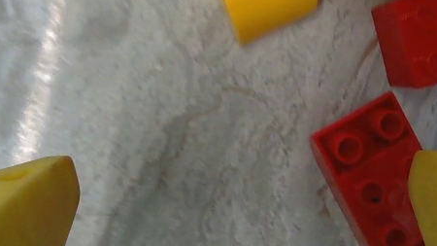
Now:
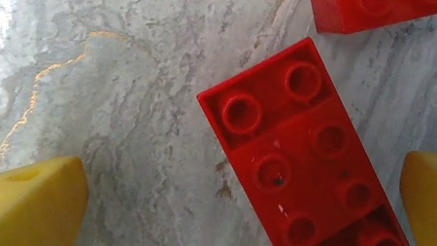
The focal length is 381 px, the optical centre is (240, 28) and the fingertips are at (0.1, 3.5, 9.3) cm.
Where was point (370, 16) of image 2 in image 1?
[435, 75]
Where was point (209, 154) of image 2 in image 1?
[312, 182]
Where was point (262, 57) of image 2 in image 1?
[349, 106]
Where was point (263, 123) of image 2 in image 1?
[363, 156]
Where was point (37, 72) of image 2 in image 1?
[187, 119]
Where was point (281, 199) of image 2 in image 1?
[379, 214]
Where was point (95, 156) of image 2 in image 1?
[228, 182]
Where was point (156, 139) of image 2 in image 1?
[272, 170]
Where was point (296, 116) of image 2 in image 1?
[385, 151]
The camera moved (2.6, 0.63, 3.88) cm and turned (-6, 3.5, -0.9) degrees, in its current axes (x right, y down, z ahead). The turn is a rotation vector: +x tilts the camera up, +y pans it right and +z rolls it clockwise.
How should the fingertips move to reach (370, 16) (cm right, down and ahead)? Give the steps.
Same point in image 1: (435, 75)
Lens distortion: small
Corrected for the turn = (435, 75) rotated by (6, -3.5, 0.9) degrees = (405, 37)
Parallax in x = 405 - 370 = 35 px
Pixels from centre = 405 - 240 = 165 px
Depth = (focal length × move right - pixels from centre × move ahead) / parallax = (381 × 2.6 - 165 × 3.88) / 35 = (990.6 - 640.2) / 35 = 350.4 / 35 = 10.0 cm
Right of the camera = (x - centre x) × depth / focal length = (370 - 240) × 10.0 / 381 = 3.4 cm
Down from the camera = (y - centre y) × depth / focal length = (16 - 28) × 10.0 / 381 = -0.3 cm
Offset = (right, down, depth) - fingertips = (3.4, -0.3, 10.0) - (0.1, 3.5, 9.3) = (3.3, -3.8, 0.7) cm
Is that point where the fingertips would close? no
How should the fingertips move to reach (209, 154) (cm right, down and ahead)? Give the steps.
Same point in image 1: (312, 182)
Lens distortion: small
Corrected for the turn = (312, 182) rotated by (6, -3.5, 0.9) degrees = (284, 137)
Parallax in x = 284 - 209 = 75 px
Pixels from centre = 284 - 240 = 44 px
Depth = (focal length × move right - pixels from centre × move ahead) / parallax = (381 × 2.6 - 44 × 3.88) / 75 = (990.6 - 170.72) / 75 = 819.88 / 75 = 10.9 cm
Right of the camera = (x - centre x) × depth / focal length = (209 - 240) × 10.9 / 381 = -0.9 cm
Down from the camera = (y - centre y) × depth / focal length = (154 - 28) × 10.9 / 381 = 3.6 cm
Offset = (right, down, depth) - fingertips = (-0.9, 3.6, 10.9) - (0.1, 3.5, 9.3) = (-1.0, 0.1, 1.6) cm
Is that point where the fingertips would close? maybe
